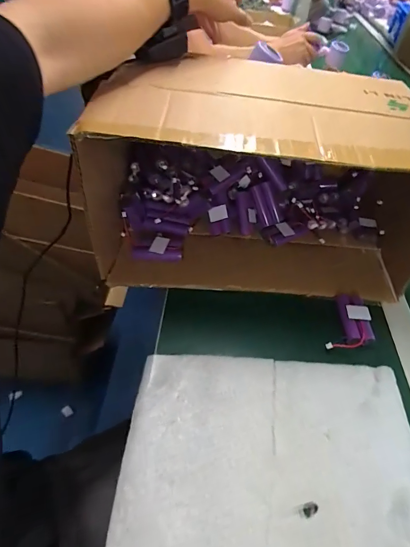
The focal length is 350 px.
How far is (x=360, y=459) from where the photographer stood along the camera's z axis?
1.121 feet

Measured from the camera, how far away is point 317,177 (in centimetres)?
56.4

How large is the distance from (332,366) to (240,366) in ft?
0.355

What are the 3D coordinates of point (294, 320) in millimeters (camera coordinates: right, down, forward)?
(117, 59, 451)

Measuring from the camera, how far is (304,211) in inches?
20.99

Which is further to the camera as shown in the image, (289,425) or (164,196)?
(164,196)

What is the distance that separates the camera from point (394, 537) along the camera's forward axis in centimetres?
30.5

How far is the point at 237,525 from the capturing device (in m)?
0.312

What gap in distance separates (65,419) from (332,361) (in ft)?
2.939

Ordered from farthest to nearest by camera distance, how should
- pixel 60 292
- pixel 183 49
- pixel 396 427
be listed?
pixel 60 292, pixel 183 49, pixel 396 427

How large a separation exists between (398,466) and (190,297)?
29.4 cm

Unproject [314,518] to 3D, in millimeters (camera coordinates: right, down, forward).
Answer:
(98, 212, 317)

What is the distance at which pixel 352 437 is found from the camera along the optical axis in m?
0.354

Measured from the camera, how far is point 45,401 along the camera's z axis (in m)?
1.079

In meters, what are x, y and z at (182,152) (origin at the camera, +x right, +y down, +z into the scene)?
(-0.030, -0.178, 0.513)

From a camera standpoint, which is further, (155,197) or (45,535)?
(155,197)

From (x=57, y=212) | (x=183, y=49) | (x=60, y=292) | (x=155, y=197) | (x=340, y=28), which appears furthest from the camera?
(x=340, y=28)

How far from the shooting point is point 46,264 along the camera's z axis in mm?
805

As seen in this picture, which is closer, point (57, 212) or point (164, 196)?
point (164, 196)

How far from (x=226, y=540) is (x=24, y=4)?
459mm

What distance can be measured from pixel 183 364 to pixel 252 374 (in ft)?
0.252

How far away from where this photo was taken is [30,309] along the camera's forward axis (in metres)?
0.873

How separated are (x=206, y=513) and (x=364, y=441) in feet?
0.538
